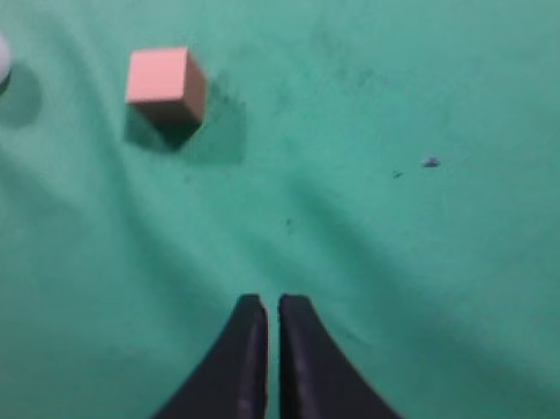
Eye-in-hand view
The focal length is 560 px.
### How far must the jaws travel forward to reach the level of the cube block? Write numbers in words.
eighteen centimetres

### Verify: TCP axis passes within 3 centimetres of the cube block.
no

